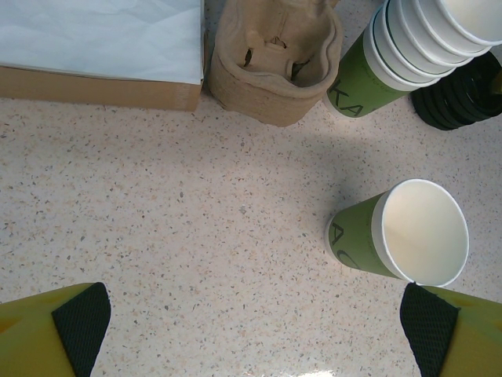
Which side of centre, right or left, is the only one the takeout coffee cup is present in?
=> right
If I poke the takeout coffee cup on its right side, will it slide toward the centre of the photo?
=> yes
If rows were numbered upward starting from the bottom edge, which of the pulp carrier or the takeout coffee cup would be in a lower-numbered row?
=> the takeout coffee cup
Scanning upward from the bottom edge of the image, which of the pulp carrier or the takeout coffee cup do you hit last?
=> the pulp carrier
